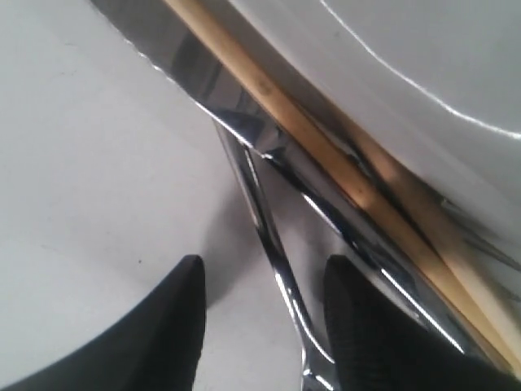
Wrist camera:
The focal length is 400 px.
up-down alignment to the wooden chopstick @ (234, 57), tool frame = 6.4 cm up
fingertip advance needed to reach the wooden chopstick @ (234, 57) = 1.7 cm
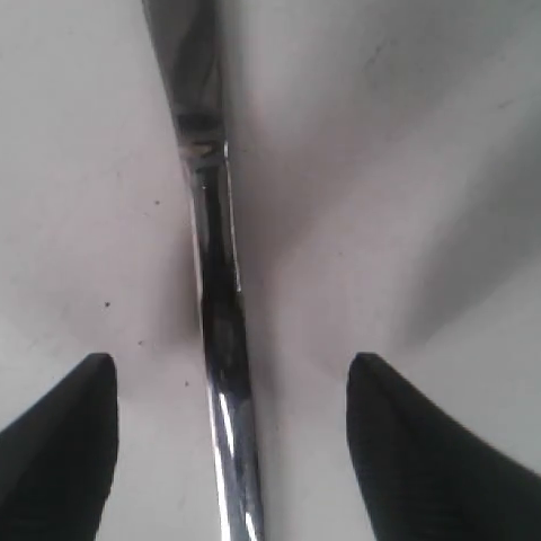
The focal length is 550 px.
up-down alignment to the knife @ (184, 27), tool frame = 7.4 cm up
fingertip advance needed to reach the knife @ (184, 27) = 2.9 cm
